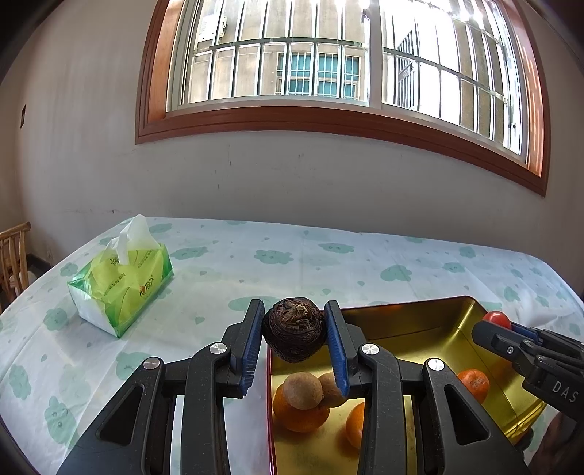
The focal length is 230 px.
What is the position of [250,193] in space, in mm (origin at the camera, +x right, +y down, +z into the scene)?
(-121, -151, 608)

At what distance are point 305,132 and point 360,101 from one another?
0.236 meters

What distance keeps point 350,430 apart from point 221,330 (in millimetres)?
163

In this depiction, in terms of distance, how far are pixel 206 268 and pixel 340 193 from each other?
400 mm

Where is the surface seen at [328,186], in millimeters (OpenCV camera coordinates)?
(92, -162, 575)

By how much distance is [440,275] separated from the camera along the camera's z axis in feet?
1.126

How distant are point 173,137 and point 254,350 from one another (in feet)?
2.292

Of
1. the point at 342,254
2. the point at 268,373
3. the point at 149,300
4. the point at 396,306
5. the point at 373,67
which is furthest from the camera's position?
the point at 373,67

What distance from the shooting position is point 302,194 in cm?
59.3

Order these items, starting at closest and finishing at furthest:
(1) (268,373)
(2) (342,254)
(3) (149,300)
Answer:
(1) (268,373) → (3) (149,300) → (2) (342,254)

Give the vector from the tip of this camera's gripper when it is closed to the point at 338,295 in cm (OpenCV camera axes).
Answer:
(6.0, 2.8, 16.2)

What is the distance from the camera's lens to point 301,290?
0.298m

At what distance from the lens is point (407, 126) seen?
0.470 metres

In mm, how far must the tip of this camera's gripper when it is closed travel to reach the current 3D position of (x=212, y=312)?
155

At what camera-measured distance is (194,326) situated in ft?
0.723

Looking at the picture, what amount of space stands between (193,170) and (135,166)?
0.255 m

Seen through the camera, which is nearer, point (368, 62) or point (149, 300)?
point (149, 300)

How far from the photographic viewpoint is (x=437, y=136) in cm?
46.4

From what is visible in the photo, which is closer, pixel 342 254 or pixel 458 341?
pixel 458 341

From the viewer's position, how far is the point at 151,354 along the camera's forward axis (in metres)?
0.174

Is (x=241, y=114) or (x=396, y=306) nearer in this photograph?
(x=396, y=306)

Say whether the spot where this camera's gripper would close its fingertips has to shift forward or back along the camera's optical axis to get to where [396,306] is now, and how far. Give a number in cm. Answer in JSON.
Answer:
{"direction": "forward", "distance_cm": 6.7}

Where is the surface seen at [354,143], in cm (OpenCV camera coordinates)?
(15.6, -26.9, 52.1)

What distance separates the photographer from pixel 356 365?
7.3cm

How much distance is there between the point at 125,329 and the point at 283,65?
0.885 meters

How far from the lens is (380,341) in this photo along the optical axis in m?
0.213

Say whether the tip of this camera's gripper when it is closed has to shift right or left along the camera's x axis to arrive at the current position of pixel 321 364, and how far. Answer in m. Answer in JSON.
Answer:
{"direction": "right", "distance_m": 0.026}
